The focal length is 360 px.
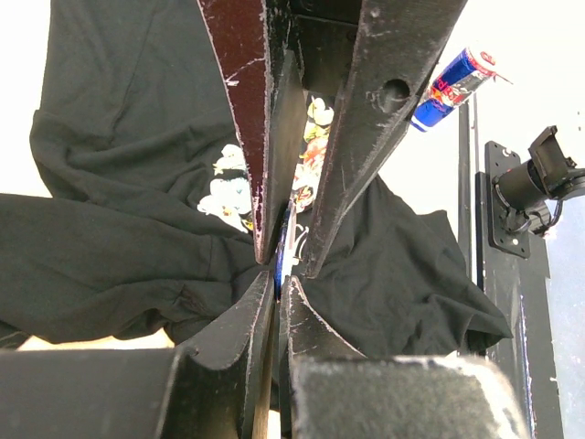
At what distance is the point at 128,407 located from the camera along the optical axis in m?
0.030

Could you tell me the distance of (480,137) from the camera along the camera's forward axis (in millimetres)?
601

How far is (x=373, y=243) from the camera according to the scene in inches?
16.25

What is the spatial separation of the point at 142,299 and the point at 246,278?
0.266 feet

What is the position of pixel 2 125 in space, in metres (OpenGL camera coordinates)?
(-0.273, 0.089, -0.325)

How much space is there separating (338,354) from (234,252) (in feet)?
0.801

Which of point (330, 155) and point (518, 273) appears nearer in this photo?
point (330, 155)

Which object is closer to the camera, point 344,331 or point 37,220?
point 37,220

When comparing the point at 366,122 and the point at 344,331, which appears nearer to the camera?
the point at 366,122

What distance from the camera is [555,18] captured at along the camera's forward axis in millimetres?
814

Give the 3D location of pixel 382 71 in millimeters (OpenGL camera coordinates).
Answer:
(20, 36, -86)

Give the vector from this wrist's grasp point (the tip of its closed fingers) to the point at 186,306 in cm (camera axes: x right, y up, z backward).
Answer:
(-8.0, -4.2, -13.3)

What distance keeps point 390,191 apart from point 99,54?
37.0 cm

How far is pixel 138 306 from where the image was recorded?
0.268 m

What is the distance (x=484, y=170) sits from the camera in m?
0.566

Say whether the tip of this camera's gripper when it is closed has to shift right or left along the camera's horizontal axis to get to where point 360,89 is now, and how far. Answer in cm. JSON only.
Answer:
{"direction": "right", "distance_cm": 2.4}

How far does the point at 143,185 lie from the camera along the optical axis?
1.121 ft

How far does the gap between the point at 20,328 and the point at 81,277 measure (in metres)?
0.051

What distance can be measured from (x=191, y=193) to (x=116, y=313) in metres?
0.132

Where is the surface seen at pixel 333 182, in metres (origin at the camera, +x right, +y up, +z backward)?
(0.011, 0.012, -0.110)

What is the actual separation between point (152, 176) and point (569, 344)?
574mm

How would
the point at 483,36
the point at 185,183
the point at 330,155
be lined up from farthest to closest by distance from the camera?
the point at 483,36
the point at 185,183
the point at 330,155

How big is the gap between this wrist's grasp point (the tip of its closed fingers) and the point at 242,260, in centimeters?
16.2

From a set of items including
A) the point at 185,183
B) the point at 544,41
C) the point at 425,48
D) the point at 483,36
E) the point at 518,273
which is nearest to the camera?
the point at 425,48

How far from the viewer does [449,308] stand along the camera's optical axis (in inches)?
16.16

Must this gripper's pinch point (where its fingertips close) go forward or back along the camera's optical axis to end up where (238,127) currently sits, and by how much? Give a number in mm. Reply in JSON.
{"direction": "back", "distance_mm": 38}

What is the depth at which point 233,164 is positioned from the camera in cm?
39.7
